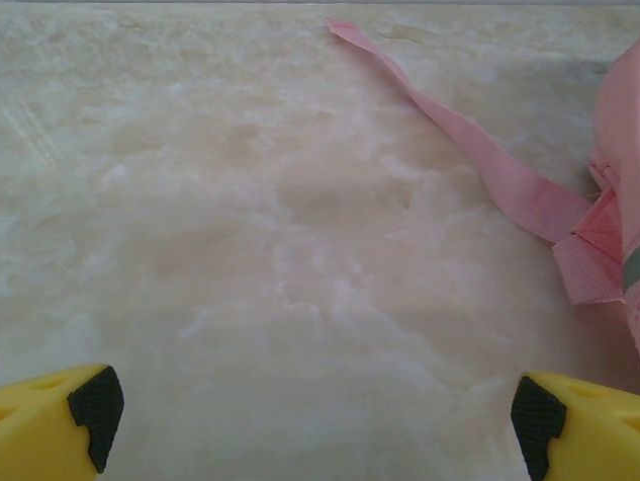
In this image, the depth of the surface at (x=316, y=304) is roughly 17.1 centimeters.
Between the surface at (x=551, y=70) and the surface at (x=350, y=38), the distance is 15.2 centimeters.
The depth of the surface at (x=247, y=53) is 29.8 centimeters.
